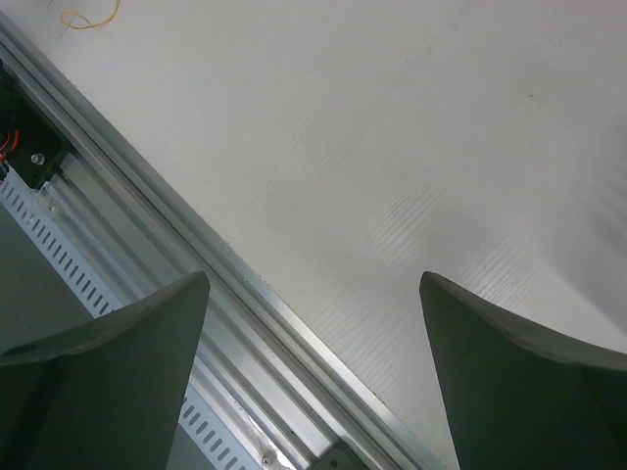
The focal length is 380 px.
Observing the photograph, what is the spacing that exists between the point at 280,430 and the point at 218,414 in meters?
0.063

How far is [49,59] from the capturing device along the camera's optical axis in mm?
429

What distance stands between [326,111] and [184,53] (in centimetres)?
16.3

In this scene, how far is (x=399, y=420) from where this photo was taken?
315 millimetres

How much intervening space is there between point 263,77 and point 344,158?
0.361 ft

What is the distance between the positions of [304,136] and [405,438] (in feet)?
0.887

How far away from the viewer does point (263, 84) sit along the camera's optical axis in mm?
351

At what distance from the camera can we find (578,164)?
27.8 cm

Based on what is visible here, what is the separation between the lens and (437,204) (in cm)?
30.7

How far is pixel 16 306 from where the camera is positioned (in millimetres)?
442

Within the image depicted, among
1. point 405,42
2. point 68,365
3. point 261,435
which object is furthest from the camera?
point 261,435

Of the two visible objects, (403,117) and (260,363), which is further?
(260,363)

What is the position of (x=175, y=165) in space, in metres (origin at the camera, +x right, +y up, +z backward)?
(-0.138, 0.074, -0.378)

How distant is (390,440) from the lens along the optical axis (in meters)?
0.317

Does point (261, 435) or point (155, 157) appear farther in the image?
point (155, 157)

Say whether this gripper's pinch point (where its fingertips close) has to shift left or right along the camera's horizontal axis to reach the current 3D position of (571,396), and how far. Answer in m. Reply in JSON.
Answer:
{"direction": "right", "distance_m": 0.043}

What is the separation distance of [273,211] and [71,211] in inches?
9.50

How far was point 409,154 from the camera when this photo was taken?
1.027 ft

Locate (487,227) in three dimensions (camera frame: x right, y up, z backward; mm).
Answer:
(134, 10, -296)

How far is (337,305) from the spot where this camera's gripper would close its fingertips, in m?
0.186

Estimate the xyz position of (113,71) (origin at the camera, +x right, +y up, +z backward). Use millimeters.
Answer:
(-214, 179, -402)

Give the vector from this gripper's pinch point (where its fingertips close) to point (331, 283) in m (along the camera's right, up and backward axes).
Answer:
(0.016, -0.020, -0.182)

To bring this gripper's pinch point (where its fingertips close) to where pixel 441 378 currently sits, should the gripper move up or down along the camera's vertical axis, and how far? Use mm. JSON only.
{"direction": "down", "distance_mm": 28}

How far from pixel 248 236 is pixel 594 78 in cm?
29.9

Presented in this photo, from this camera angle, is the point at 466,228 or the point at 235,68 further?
the point at 235,68

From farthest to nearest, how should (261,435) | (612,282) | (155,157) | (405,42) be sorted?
(155,157), (261,435), (405,42), (612,282)

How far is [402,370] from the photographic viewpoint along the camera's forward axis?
31.4 cm
